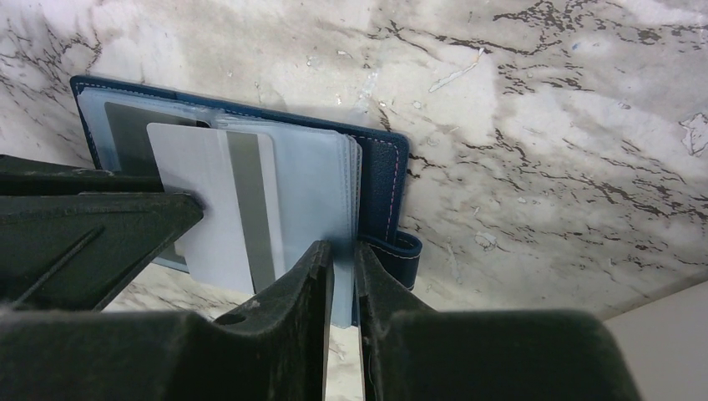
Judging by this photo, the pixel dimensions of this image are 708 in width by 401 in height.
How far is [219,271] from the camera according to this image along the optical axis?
182mm

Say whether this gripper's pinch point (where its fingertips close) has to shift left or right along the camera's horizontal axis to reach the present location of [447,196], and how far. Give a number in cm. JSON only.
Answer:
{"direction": "right", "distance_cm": 3.9}

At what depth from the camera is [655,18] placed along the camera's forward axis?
9.2 centimetres

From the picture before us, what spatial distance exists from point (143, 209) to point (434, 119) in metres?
0.12

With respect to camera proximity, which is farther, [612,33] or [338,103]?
[338,103]

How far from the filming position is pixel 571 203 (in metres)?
0.12

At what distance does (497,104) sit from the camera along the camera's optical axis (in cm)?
11.4

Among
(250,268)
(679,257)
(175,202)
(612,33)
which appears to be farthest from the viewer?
(250,268)

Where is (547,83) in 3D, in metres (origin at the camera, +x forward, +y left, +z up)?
(0.106, -0.057, 0.035)

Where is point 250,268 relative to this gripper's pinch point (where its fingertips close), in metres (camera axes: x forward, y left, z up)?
(0.027, 0.046, -0.013)

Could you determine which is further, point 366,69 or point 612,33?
point 366,69

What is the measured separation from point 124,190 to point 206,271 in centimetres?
5.4

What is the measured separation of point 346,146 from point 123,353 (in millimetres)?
106

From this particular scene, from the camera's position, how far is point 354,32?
118mm

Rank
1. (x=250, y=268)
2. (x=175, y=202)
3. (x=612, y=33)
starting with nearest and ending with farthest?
1. (x=612, y=33)
2. (x=175, y=202)
3. (x=250, y=268)

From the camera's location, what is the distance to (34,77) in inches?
7.05

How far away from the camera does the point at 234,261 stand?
0.578 ft

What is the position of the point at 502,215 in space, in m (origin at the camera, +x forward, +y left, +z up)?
(0.131, -0.053, -0.005)

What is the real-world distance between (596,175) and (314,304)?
96 millimetres

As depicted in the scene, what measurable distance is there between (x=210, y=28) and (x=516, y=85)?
11.0 centimetres

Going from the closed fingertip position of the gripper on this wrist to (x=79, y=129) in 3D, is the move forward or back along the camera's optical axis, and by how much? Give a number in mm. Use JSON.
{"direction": "forward", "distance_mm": 38}

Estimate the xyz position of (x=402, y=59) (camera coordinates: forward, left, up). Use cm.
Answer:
(11.7, -1.5, 4.6)

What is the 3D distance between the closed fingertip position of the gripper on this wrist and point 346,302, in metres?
0.03

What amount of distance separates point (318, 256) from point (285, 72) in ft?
0.22

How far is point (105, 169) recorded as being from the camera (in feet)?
0.58

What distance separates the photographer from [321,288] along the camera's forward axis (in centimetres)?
11.9
